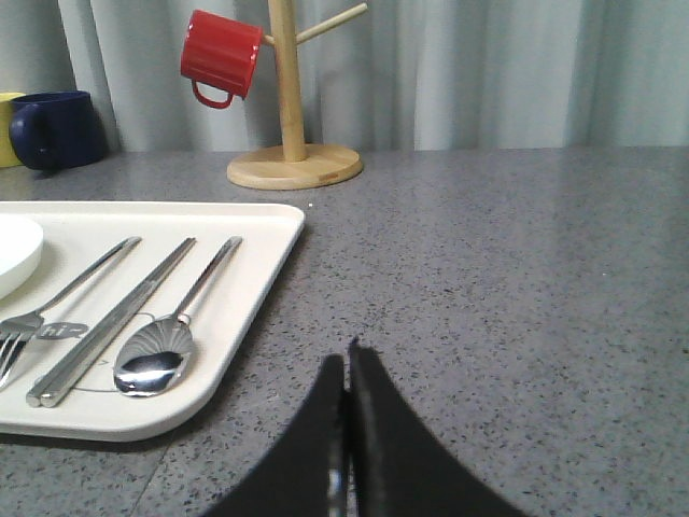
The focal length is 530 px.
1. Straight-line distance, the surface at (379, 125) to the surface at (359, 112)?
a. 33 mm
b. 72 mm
a
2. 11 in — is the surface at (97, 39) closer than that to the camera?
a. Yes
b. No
b
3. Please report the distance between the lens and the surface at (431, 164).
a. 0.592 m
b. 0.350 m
a
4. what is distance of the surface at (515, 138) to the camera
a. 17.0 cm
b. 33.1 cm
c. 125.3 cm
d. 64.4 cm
d
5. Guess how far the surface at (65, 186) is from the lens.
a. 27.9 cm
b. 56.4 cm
b
